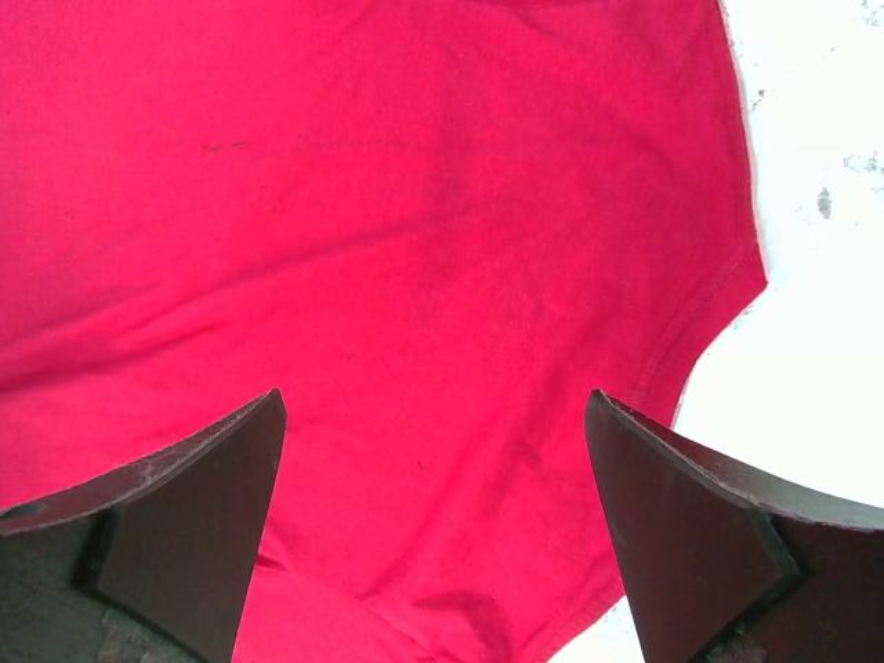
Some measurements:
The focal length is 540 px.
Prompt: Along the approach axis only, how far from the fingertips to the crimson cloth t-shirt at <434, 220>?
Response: 163 millimeters

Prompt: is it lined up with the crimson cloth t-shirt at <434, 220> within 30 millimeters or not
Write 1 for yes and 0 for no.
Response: 0

